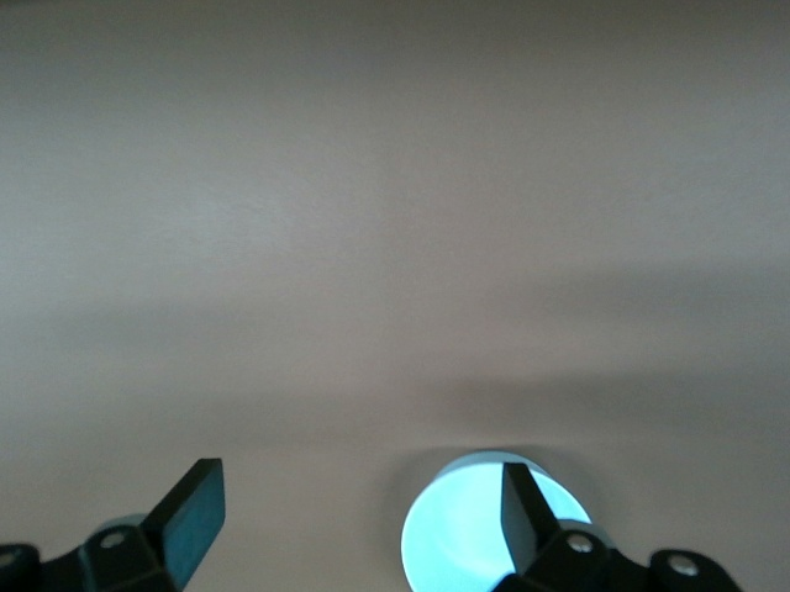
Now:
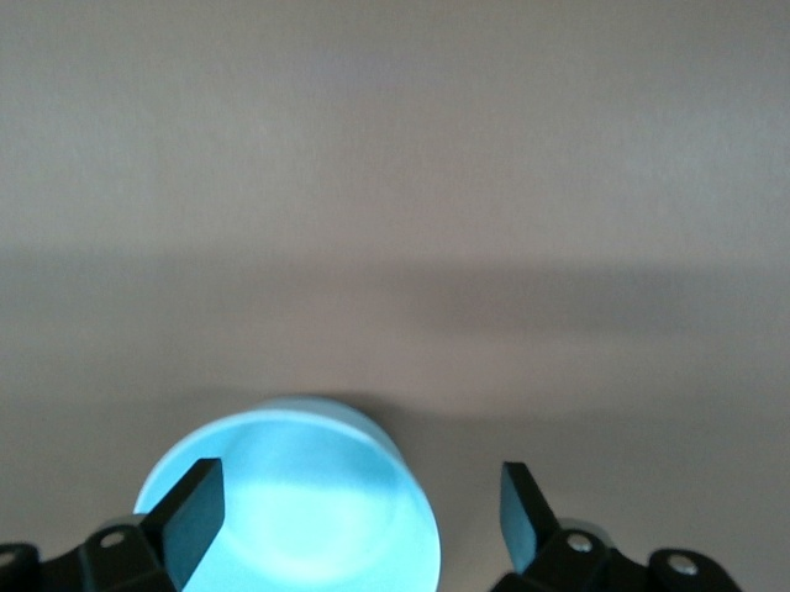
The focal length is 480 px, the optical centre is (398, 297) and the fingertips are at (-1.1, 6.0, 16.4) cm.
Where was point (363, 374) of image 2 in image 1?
[530, 431]
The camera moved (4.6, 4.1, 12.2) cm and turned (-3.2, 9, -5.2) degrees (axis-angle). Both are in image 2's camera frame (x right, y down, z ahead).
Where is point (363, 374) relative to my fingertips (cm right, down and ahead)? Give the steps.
Match in image 1: (530, 431)
Lens distortion: small
With the camera's turn undone = (530, 431) rotated by (3.2, -9, 5.2) degrees = (440, 407)
Shift in x = 440 - 363 = 77 px
Pixels from centre = 440 - 398 = 42 px
Depth = (focal length * move right - pixels from centre * move ahead) / shift = (480 * 4.6 - 42 * 12.2) / 77 = (2208 - 512.4) / 77 = 1695.6 / 77 = 22.0 cm
Right of the camera = (x - centre x) * depth / focal length = (363 - 398) * 22.0 / 480 = -1.6 cm
Down from the camera = (y - centre y) * depth / focal length = (374 - 297) * 22.0 / 480 = 3.5 cm
From the fingertips = (right, down, depth) - fingertips = (-1.6, 3.5, 22.0) - (-1.1, 6.0, 16.4) = (-0.5, -2.5, 5.6) cm
Between the fingers? no
